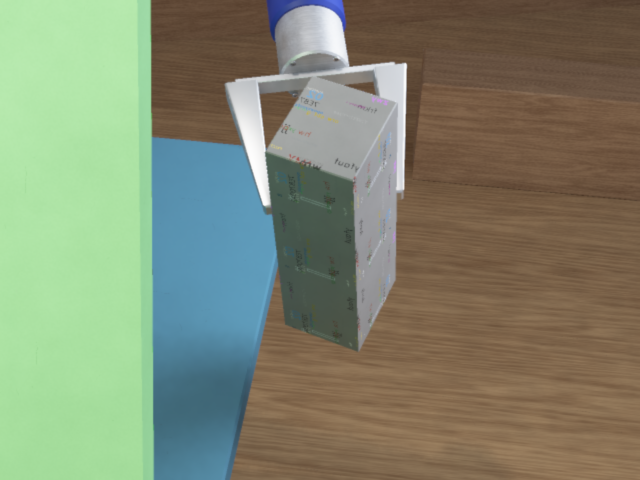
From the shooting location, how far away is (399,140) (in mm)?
938

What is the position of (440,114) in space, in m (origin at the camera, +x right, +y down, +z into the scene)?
(0.288, -0.300, 2.987)

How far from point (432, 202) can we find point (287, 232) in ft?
7.008

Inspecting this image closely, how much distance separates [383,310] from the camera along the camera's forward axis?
2566 mm

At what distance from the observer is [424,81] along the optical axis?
2.961m

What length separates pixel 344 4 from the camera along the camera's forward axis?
3936 millimetres

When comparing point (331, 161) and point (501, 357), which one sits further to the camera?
point (501, 357)

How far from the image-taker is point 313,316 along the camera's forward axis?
3.115 ft

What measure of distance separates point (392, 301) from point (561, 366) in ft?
1.241

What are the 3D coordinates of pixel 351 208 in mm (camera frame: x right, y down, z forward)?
(21, -21, 816)

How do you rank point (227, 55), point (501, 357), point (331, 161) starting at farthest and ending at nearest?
point (227, 55), point (501, 357), point (331, 161)

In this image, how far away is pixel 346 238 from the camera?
2.776 feet

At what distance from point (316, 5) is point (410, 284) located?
169.4 cm

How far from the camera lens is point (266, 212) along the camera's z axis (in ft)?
3.000

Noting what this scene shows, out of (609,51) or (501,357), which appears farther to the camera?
(609,51)

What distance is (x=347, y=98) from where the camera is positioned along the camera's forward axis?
833 mm

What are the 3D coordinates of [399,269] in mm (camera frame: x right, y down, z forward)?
(172, 64, 2710)

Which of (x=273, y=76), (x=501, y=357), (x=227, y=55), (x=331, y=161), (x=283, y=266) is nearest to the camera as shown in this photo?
(x=331, y=161)

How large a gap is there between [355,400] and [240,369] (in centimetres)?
131.5

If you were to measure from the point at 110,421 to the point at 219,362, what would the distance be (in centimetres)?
54.3

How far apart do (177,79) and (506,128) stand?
1.024 m

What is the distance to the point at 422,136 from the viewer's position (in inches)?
118.86
